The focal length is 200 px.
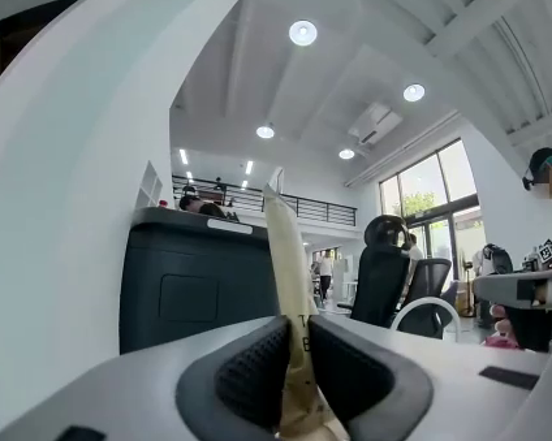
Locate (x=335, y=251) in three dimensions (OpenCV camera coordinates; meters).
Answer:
(2.119, 1.134, 6.770)

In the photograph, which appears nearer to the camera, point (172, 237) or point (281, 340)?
point (281, 340)

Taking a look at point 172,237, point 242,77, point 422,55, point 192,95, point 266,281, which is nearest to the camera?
point 172,237

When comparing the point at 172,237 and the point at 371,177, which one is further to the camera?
the point at 371,177

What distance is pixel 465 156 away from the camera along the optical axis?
3332 mm

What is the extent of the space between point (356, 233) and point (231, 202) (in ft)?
14.769

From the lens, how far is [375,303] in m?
0.725

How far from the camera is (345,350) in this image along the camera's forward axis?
7.0cm

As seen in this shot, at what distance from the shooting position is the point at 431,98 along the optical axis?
346.6 cm

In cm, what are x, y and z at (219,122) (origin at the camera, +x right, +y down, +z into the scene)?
(-175.2, -294.1, 553.4)

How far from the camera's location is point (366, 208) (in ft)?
21.222

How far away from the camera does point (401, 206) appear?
5310 mm

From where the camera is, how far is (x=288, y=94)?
4.642 m

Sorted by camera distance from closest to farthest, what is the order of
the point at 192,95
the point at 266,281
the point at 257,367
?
the point at 257,367 < the point at 266,281 < the point at 192,95

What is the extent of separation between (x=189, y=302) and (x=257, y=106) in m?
5.821

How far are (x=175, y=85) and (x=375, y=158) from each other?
624.6 cm

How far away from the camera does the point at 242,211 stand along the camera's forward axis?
570.0 centimetres

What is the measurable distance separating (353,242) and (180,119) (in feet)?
22.886

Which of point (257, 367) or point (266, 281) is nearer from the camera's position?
point (257, 367)

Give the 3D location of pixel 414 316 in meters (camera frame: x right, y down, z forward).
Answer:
(0.857, 0.614, 0.974)

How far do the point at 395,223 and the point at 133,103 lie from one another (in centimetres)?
100.1

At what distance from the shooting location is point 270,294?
629 millimetres

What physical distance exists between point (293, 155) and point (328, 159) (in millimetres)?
1342
